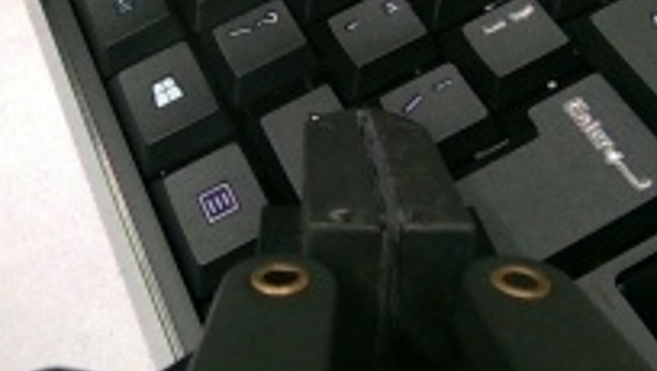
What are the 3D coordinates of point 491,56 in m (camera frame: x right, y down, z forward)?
(0.027, -0.022, 0.118)

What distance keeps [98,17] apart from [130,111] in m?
0.023

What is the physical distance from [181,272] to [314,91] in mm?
38

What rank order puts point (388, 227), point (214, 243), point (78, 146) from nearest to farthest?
point (388, 227)
point (214, 243)
point (78, 146)

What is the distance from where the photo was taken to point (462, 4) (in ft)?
0.410

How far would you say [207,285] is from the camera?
0.110 metres

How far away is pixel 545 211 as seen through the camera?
0.352 ft

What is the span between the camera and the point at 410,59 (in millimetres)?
122

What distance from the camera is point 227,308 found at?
6.4 centimetres

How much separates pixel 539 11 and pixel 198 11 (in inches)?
2.44

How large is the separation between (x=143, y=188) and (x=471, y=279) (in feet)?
0.228

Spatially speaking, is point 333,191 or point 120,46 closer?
point 333,191

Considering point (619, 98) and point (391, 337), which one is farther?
point (619, 98)

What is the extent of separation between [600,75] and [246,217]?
2.52 inches

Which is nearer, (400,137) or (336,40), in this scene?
(400,137)

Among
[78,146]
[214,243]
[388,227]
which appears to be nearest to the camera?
[388,227]

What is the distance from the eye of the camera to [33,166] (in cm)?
13.9

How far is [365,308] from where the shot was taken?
0.074 metres

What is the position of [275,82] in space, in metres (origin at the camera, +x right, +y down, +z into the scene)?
(-0.010, -0.018, 0.123)

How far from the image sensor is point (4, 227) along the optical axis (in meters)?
0.134

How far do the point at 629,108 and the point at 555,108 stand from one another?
0.44 inches

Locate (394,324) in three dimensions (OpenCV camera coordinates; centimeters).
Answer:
(0.7, 1.4, 7.5)

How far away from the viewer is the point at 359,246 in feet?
0.235
